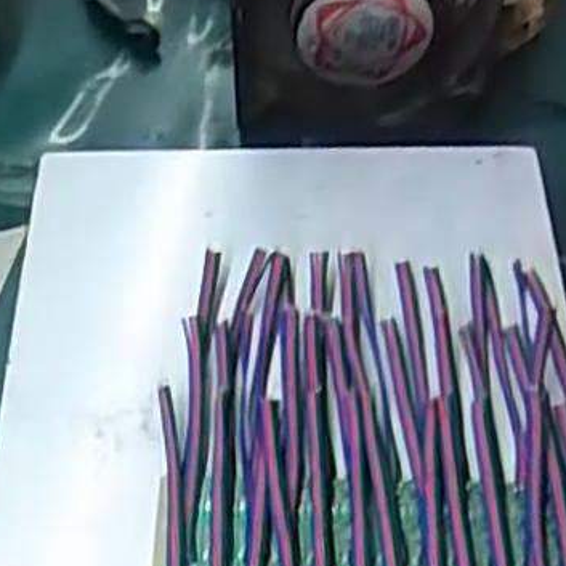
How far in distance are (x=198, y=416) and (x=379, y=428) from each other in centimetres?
6.7

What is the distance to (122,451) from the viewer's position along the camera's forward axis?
39.1 cm

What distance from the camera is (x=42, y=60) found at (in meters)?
0.561

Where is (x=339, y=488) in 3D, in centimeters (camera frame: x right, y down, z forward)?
(2.0, 7.4, 37.9)

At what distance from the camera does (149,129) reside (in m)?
0.540

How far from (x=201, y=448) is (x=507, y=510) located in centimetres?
11.2

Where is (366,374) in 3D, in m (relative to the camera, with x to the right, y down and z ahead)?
(0.031, 0.035, 0.400)

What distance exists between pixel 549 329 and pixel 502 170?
0.369 feet

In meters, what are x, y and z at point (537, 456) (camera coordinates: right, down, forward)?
(0.091, 0.062, 0.381)

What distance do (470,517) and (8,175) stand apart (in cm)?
27.9

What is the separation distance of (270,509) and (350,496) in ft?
0.095

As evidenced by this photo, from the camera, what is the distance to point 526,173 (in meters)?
0.480

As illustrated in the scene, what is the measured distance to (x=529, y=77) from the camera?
56.9 cm

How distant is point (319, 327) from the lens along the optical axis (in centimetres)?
41.2

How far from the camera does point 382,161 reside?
0.476 metres

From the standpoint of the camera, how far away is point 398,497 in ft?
1.234

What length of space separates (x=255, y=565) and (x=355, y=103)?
0.868 feet

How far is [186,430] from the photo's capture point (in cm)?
39.2
